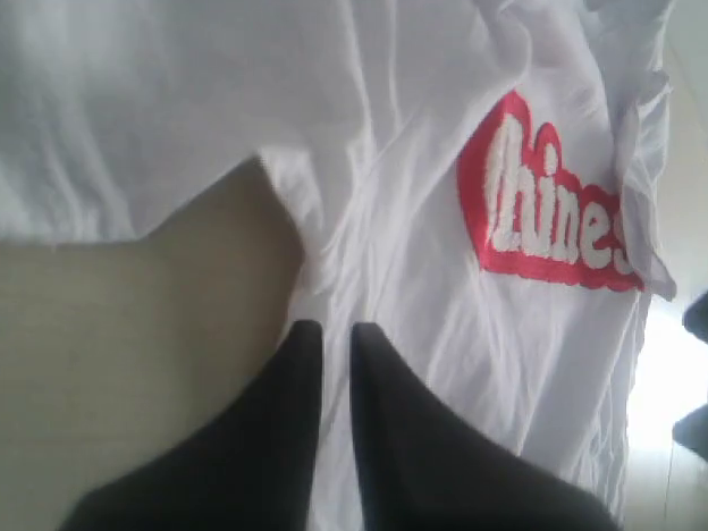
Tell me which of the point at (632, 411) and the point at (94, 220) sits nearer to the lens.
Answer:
The point at (94, 220)
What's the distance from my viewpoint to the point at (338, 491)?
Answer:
18cm
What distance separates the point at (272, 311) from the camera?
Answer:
16cm
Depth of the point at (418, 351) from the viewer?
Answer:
21cm
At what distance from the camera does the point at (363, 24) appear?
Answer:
15cm
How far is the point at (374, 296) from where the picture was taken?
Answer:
18cm
